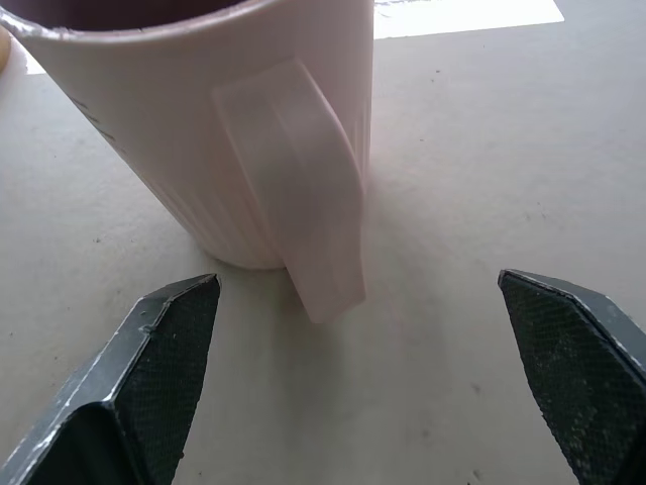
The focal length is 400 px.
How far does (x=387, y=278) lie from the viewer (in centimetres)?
13.0

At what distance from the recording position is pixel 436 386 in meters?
0.112

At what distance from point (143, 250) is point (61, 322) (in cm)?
3.7

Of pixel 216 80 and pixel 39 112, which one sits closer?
pixel 216 80

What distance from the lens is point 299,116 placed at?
0.068 meters

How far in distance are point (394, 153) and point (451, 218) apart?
0.117 feet

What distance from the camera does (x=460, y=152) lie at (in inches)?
5.96

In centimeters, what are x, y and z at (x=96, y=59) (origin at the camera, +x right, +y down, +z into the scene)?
(-3.6, -3.0, 6.4)

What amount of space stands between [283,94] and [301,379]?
83 millimetres

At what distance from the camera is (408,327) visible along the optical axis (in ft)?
0.398

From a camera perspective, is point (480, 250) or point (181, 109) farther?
point (480, 250)

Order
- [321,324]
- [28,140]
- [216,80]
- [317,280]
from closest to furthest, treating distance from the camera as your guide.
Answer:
[216,80], [317,280], [321,324], [28,140]

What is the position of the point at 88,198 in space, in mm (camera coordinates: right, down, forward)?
(-94, -18, 162)

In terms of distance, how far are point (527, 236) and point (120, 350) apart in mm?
124

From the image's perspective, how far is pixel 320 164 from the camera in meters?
0.071

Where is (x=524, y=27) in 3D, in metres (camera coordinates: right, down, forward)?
(0.095, -0.099, 0.180)

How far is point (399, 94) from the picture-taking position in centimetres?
16.9

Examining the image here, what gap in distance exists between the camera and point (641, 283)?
121 millimetres

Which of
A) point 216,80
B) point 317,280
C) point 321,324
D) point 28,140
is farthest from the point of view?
point 28,140

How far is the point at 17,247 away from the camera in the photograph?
155mm

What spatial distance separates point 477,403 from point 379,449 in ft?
0.098

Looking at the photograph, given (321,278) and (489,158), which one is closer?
(321,278)

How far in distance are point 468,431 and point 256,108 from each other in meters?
0.097
